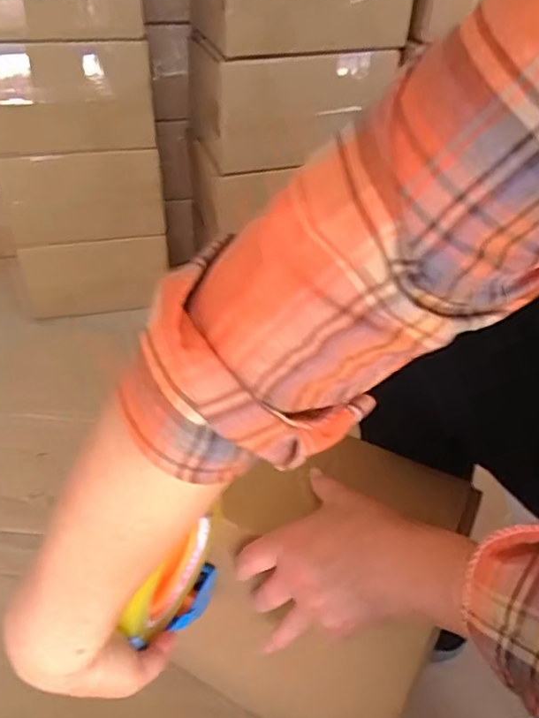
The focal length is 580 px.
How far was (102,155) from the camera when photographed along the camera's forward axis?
36.12 inches

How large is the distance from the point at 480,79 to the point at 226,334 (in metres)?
0.112

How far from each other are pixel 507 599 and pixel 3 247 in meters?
1.219

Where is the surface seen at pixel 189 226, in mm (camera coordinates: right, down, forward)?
(-174, -277, 1222)

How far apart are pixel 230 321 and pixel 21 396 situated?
30.32 inches

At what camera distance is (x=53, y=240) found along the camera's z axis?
0.979m

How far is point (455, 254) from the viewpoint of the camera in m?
0.193

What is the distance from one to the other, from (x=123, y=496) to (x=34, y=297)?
881 millimetres

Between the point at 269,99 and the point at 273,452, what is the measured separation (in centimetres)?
72.1

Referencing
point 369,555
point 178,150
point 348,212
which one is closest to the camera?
point 348,212

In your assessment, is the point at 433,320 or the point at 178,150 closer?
the point at 433,320

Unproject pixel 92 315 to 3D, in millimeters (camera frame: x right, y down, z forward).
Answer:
(-342, -80, 1088)

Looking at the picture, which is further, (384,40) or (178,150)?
(178,150)

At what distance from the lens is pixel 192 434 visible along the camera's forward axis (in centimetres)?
22.6

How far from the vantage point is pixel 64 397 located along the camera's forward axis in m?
0.880

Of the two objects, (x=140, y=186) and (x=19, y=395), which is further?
(x=140, y=186)

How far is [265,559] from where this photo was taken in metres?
0.405

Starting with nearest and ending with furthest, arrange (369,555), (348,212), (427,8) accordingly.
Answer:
(348,212)
(369,555)
(427,8)

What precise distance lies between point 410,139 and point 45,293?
0.961 m

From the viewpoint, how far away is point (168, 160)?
42.20 inches

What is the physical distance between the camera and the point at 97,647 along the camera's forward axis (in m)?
0.288

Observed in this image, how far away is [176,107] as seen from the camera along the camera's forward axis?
1.055 meters

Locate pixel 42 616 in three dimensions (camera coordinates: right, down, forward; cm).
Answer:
(-11.3, 12.8, 27.6)
